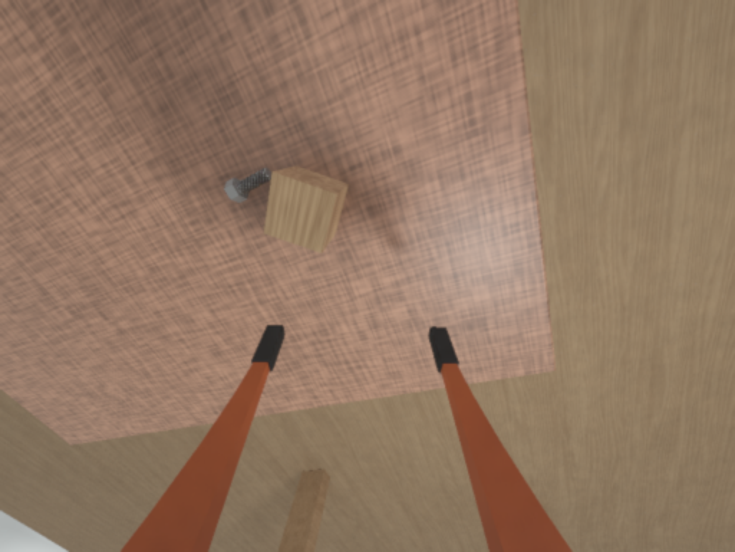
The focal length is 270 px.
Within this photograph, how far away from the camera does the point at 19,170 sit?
0.192 meters

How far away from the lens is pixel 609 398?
3.704 feet

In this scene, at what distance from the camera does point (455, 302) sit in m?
0.197

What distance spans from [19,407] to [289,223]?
2.827 m

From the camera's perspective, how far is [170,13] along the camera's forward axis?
14.1 centimetres

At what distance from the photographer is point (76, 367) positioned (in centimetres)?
28.6

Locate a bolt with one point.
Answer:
[241, 187]

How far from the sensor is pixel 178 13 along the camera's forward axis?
0.141 meters

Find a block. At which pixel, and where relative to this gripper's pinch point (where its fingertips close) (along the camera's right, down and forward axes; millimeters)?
[305,207], offset (-28, -63, 10)

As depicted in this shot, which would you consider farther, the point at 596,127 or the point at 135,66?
the point at 596,127

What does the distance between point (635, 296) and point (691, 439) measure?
2.775ft

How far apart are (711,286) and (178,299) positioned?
1426 mm

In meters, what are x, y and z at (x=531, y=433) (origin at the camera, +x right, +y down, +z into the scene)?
(0.775, 0.742, 1.276)

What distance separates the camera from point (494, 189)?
160 mm

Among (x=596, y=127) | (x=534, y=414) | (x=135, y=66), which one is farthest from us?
(x=534, y=414)

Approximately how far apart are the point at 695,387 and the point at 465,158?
1.596 meters

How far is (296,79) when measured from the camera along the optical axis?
14.8 centimetres

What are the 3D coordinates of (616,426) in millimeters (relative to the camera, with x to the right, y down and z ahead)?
(1098, 661, 1192)

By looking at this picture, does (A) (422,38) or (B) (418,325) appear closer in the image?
(A) (422,38)
